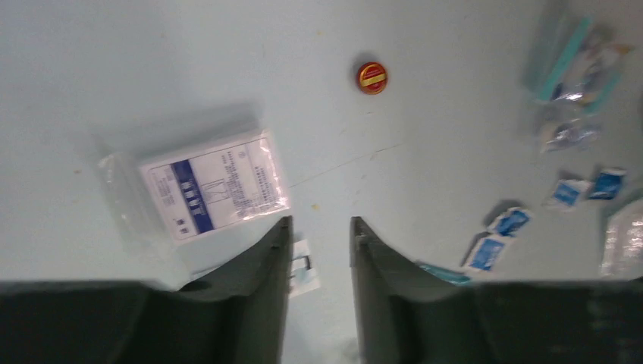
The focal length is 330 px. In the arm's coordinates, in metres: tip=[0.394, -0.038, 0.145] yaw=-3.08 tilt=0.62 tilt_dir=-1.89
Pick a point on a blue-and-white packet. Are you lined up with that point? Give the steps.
Blue-and-white packet: at (608, 183)
Spot straight below the gripper: (280, 160)
Offset right in the picture ≈ 0.393 m
Offset up in the picture ≈ -0.056 m
Picture right, in the arm's axes = (cos(yaw), sin(yaw)) = (cos(-3.08), sin(-3.08)) = (-0.998, -0.062)
Picture up, in the arm's axes = (-sin(yaw), cos(yaw)) = (0.062, -0.998)
Move = offset right · picture right + offset up · picture up = 0.393 · (-0.998, -0.062) + (-0.056) · (0.062, -0.998) = (-0.396, 0.032) m
Target = tip + move = (0.394, -0.038) + (-0.396, 0.032) = (-0.002, -0.006) m
Distance to move = √((-0.396)² + 0.032²) = 0.397 m
Lined up (within 0.02 m)? 0.397 ≥ 0.02, so no
